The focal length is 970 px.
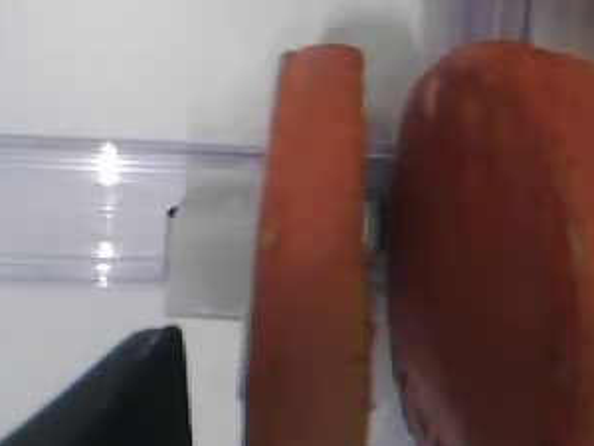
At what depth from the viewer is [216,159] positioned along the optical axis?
227mm

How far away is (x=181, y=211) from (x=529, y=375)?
0.078 meters

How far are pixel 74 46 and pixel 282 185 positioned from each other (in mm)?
101

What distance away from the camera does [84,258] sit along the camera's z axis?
0.235 metres

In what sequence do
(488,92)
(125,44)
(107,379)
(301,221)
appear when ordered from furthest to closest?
(125,44)
(488,92)
(301,221)
(107,379)

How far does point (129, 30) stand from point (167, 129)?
0.024m

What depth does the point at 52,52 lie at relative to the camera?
0.729 feet

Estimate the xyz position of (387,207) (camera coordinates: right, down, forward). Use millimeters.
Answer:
(21, -4, 222)

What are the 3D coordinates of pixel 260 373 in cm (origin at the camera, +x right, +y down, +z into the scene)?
(-0.5, 2.1, 13.7)

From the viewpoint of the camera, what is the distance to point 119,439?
0.323 feet

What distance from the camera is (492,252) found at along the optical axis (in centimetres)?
16.2

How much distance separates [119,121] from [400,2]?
0.069 m

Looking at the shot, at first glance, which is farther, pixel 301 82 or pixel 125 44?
pixel 125 44

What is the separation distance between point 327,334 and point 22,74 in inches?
4.71

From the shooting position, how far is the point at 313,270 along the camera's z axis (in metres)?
0.136

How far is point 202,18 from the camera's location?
0.719 ft

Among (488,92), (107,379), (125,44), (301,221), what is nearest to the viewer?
(107,379)

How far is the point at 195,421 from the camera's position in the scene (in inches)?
9.74

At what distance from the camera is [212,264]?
0.623 ft

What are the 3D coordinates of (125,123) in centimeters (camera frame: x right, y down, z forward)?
(-3.9, -2.3, 22.6)

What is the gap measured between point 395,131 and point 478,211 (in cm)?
6.2

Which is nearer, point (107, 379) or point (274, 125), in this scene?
point (107, 379)

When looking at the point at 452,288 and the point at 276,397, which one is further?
the point at 452,288
